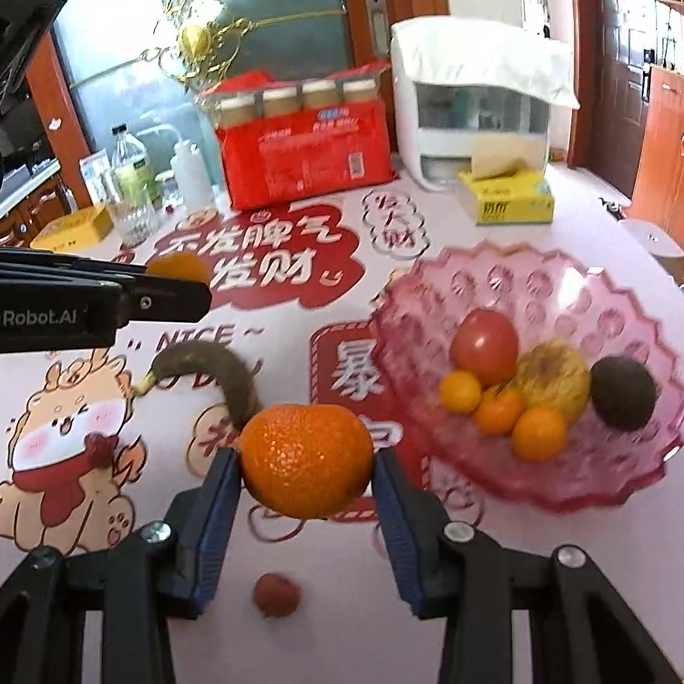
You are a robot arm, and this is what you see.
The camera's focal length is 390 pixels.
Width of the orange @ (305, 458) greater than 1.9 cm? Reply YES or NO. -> YES.
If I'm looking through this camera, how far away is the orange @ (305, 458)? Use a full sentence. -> The orange @ (305, 458) appears at a camera distance of 10.3 cm.
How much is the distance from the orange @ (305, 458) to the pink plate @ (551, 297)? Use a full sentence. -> Between the orange @ (305, 458) and the pink plate @ (551, 297), the distance is 34.8 cm.
